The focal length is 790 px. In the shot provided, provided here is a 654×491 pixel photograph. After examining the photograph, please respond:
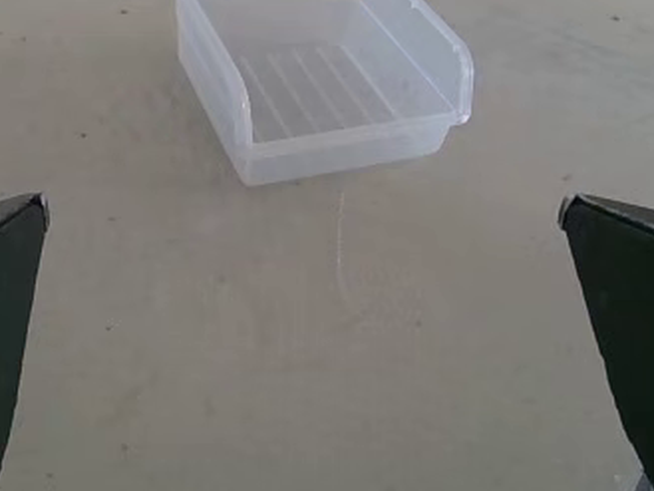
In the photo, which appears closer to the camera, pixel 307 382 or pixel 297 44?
pixel 307 382

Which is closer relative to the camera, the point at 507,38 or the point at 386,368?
the point at 386,368

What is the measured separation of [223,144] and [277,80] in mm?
52

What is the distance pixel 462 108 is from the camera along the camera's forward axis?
0.300 m

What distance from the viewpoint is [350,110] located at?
33.2 cm

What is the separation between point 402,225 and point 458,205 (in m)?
0.027

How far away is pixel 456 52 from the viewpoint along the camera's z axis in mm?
295

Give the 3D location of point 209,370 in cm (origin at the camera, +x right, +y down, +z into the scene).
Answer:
(-3.5, 3.7, 23.2)

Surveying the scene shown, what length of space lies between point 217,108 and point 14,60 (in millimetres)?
96

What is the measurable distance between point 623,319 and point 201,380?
0.155 m

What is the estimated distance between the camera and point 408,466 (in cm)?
22.4

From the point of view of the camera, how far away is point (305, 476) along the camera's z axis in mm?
216

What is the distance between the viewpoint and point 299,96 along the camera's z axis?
33.3 cm

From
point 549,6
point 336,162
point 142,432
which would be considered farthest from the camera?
point 549,6

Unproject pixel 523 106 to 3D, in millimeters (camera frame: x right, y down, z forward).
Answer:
(87, -63, 358)

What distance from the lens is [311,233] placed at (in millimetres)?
279

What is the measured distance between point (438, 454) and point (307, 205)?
3.99 inches

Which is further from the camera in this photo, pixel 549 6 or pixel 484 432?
pixel 549 6

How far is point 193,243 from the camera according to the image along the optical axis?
0.872 feet

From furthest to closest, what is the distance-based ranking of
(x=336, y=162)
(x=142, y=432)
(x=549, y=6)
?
(x=549, y=6) > (x=336, y=162) > (x=142, y=432)

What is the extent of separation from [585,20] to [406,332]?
250 millimetres

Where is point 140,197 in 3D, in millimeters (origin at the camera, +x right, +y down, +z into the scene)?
(-67, -17, 275)

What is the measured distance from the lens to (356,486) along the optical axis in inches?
8.54
